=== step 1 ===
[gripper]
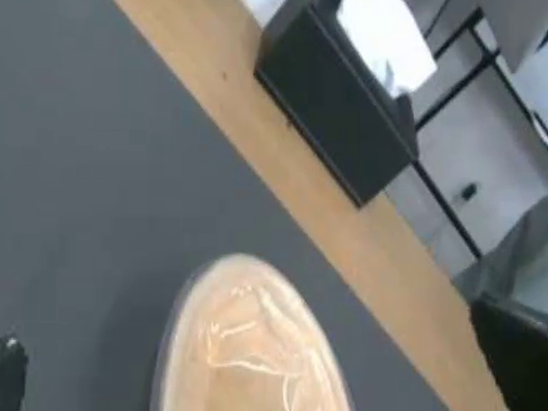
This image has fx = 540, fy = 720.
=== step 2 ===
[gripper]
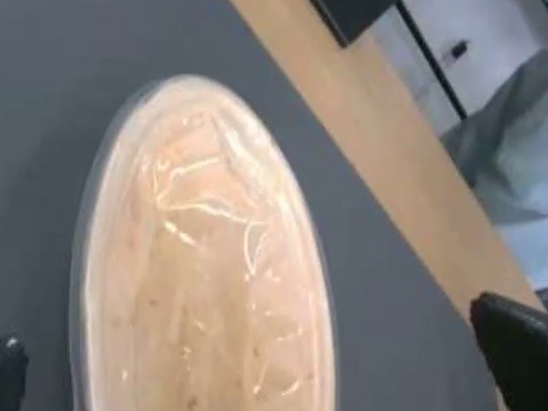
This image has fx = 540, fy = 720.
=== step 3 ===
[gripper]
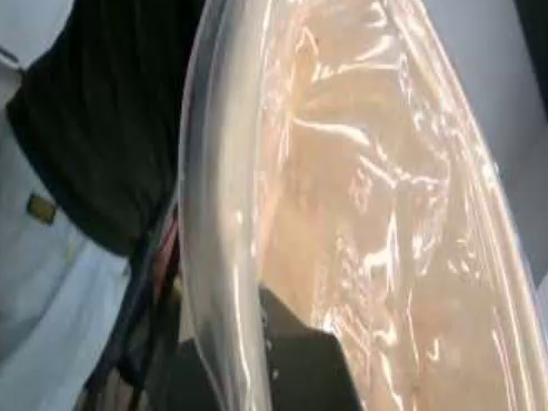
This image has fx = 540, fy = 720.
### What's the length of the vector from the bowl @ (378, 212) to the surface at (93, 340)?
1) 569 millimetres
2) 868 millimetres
2) 868 millimetres

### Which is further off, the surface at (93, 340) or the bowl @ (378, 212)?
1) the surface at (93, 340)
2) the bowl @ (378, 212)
1) the surface at (93, 340)

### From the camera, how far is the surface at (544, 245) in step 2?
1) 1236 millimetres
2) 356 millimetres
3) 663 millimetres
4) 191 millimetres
1) 1236 millimetres

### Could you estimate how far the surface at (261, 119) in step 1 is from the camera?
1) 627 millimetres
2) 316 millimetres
1) 627 millimetres

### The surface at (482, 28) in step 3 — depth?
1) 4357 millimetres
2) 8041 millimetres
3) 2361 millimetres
1) 4357 millimetres

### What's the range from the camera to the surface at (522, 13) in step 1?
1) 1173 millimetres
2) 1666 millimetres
2) 1666 millimetres

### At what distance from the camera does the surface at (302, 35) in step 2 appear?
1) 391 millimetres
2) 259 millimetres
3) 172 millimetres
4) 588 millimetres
4) 588 millimetres

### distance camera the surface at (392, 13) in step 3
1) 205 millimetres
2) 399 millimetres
1) 205 millimetres

